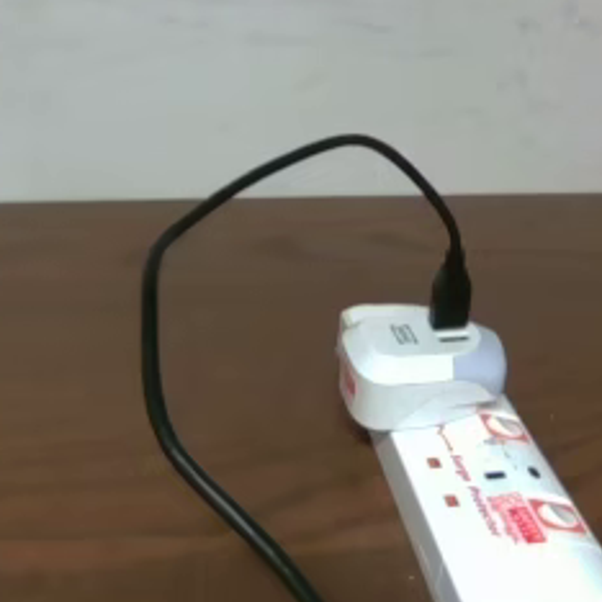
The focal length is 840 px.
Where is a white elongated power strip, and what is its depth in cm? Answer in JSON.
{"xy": [523, 580], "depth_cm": 28.6}
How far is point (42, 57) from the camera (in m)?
0.54
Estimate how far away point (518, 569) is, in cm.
29.0
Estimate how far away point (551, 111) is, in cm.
63.6
